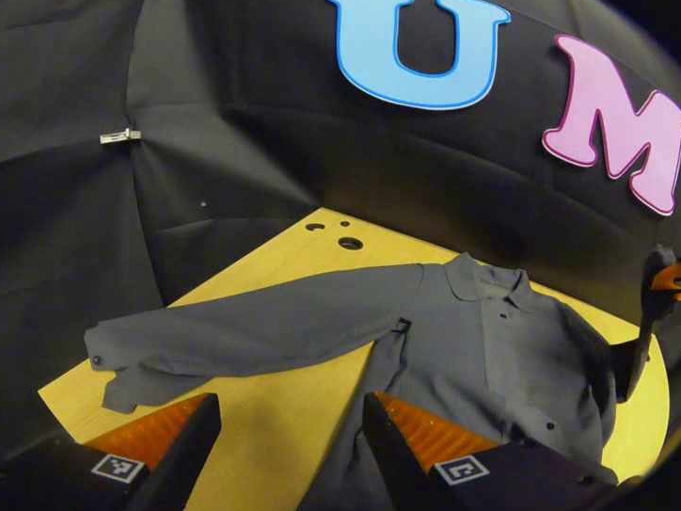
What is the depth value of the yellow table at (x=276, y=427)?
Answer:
I'd estimate 262 mm.
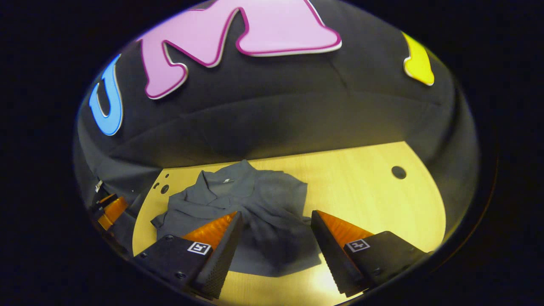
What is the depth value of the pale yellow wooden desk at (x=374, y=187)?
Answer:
I'd estimate 264 mm.
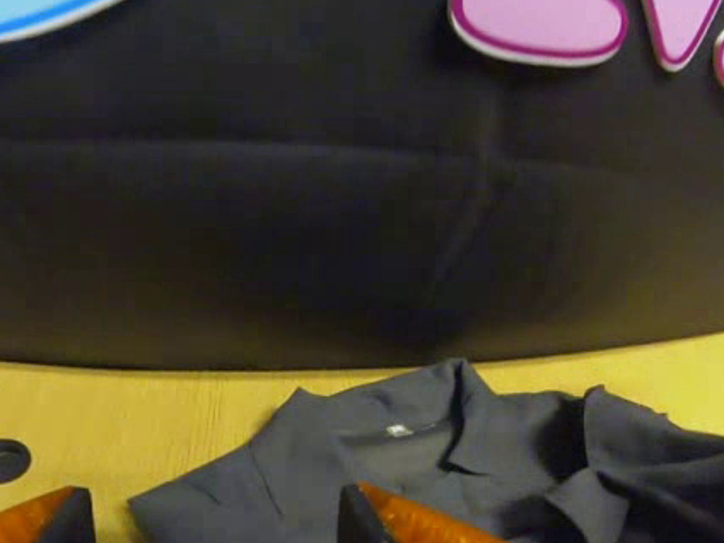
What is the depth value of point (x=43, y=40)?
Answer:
I'd estimate 213 mm.
